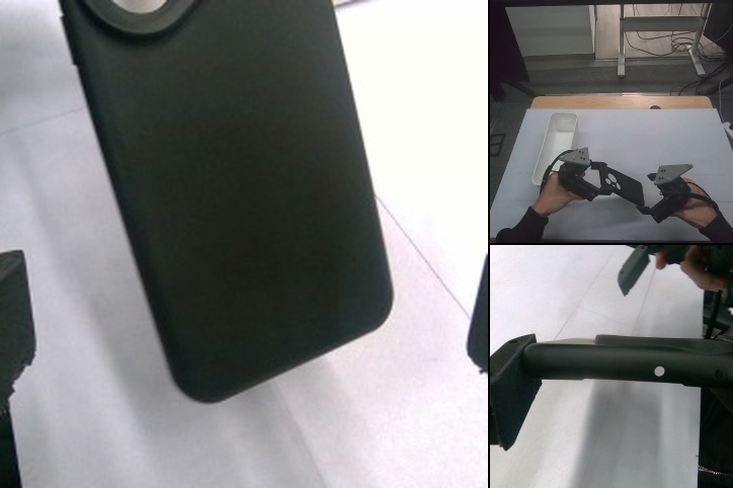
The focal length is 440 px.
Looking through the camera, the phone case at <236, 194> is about 5 inches away.
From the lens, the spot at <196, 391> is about 5 inches away.
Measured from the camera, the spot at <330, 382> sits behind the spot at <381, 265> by 2 inches.
